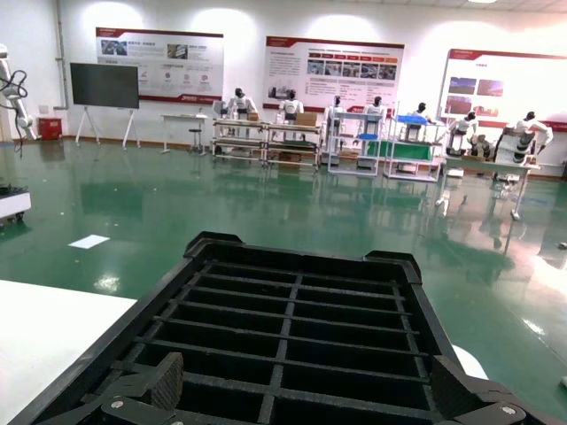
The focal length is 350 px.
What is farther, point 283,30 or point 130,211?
point 283,30

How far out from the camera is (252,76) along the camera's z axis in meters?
6.287

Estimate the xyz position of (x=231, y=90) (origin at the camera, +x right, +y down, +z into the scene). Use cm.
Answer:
(-99.3, -229.2, 640.1)

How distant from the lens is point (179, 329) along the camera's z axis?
0.384m

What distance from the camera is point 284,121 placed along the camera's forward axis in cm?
582.6

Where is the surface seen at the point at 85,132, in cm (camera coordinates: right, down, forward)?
(-396.2, -163.3, 682.1)

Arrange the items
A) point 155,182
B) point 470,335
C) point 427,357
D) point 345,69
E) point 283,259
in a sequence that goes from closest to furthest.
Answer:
1. point 427,357
2. point 283,259
3. point 470,335
4. point 155,182
5. point 345,69

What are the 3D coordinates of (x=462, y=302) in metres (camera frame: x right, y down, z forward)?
(1.134, 0.561, 2.202)

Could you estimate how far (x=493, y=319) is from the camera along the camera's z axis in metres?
2.036

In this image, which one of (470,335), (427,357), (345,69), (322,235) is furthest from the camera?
(345,69)

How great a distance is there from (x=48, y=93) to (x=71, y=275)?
5885mm

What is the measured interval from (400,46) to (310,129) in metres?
2.133

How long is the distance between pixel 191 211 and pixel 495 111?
17.161 feet

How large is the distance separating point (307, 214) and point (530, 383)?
7.832ft

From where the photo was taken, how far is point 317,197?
4.304 m

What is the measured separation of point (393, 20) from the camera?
5.765 meters

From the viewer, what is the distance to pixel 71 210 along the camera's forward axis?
329.7cm

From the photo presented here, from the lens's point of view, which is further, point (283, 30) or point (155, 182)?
point (283, 30)

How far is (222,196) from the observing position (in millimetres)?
4088

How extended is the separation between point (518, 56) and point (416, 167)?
7.860ft

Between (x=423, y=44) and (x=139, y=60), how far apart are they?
510.4 cm

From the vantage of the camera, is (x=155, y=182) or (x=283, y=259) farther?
(x=155, y=182)

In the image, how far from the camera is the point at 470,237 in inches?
132.02
